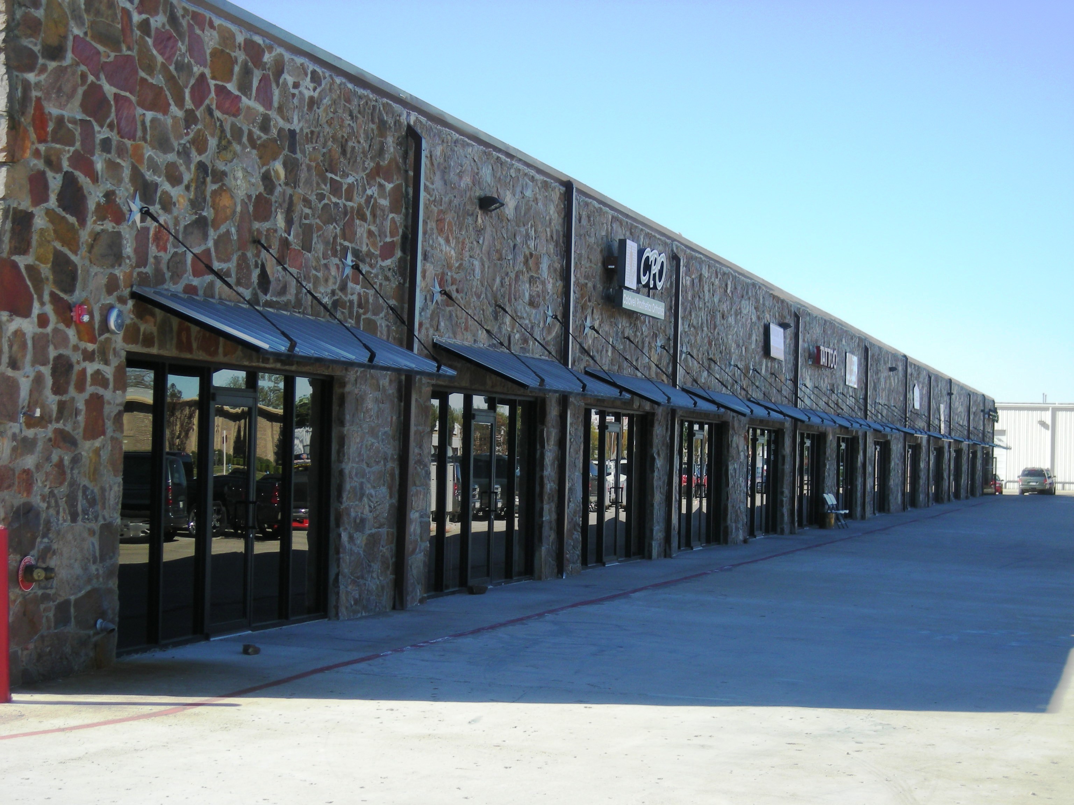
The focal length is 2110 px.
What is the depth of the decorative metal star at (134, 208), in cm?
1624.9
